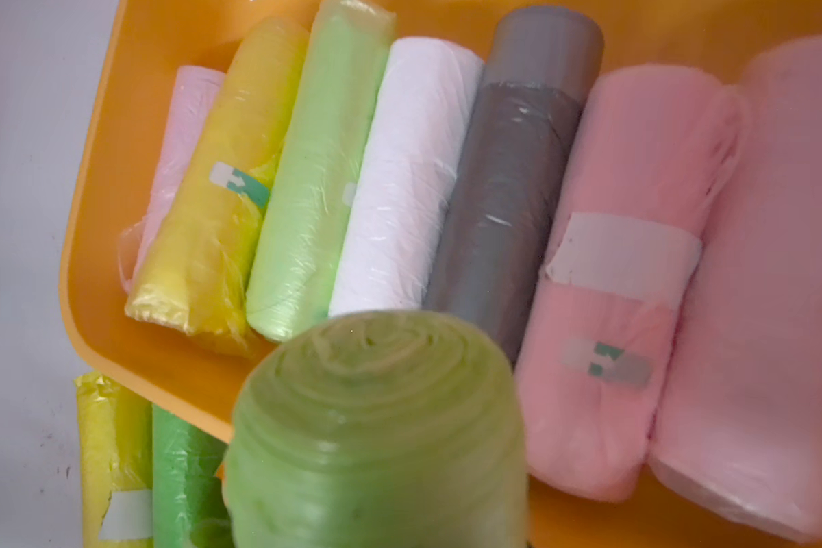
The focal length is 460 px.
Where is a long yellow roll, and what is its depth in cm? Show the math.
Position in the image: (190, 288)
Edges: (186, 332), (304, 30)
Size in pixels = sqrt((304 - 186)^2 + (332 - 30)^2) = 324 px
Physical size: about 15.1 cm
Depth = focal length * physical size / size in pixels = 460 * 15.1 / 324 = 21.4 cm
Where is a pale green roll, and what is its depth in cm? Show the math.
Position in the image: (303, 231)
Edges: (280, 159), (357, 178)
Size in pixels = sqrt((357 - 280)^2 + (178 - 159)^2) = 79 px
Physical size: about 3.9 cm
Depth = focal length * physical size / size in pixels = 460 * 3.9 / 79 = 22.7 cm
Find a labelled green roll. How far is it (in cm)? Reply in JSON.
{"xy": [190, 516], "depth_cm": 24.3}
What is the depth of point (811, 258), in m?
0.130
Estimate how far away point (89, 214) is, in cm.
25.8
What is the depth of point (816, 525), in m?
0.119
